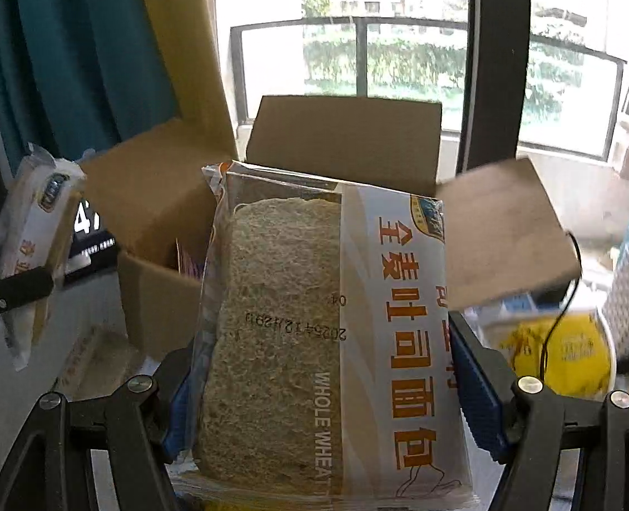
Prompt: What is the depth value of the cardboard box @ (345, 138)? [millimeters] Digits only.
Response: 424

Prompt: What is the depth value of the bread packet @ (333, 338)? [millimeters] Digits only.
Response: 99

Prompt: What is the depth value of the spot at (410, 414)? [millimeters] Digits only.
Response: 88

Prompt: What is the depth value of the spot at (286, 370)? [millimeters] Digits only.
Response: 93

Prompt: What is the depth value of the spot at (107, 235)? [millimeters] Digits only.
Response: 457

